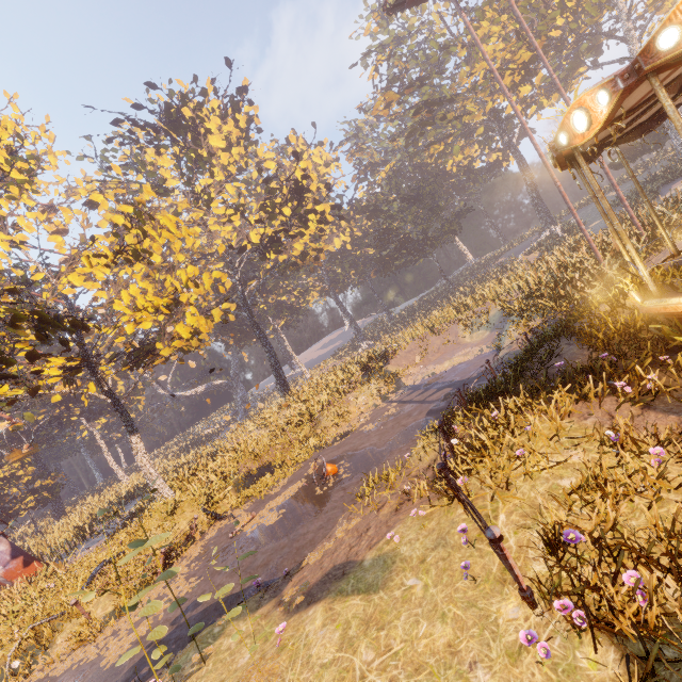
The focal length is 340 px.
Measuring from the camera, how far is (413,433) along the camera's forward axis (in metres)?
12.1

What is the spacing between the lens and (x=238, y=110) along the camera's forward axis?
3206 cm

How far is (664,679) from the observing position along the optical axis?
259 centimetres

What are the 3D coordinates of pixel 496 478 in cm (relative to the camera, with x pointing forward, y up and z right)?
(531, -215, 242)

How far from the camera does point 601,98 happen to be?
513 cm

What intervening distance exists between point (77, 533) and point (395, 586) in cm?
2837

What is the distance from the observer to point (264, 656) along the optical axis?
515 centimetres

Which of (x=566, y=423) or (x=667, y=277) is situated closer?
(x=566, y=423)

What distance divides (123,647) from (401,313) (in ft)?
185

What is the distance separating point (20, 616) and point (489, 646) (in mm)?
18719

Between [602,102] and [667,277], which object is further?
[667,277]

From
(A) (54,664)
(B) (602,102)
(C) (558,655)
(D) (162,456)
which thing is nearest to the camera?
(C) (558,655)

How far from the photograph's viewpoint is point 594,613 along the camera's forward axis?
10.3 feet

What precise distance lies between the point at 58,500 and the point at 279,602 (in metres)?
48.6

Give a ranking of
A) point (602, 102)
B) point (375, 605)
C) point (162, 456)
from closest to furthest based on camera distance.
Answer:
point (375, 605)
point (602, 102)
point (162, 456)

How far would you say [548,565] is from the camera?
3834mm

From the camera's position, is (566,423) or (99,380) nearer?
(566,423)

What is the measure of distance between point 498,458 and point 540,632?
280 cm

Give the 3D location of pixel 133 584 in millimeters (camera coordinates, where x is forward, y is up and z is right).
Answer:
(11305, -8072, -6871)

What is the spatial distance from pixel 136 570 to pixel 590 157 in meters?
18.8

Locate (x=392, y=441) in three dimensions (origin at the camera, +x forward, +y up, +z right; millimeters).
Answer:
(12391, -3659, 1878)

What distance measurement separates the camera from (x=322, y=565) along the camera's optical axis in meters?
7.05

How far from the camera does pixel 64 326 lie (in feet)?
37.0
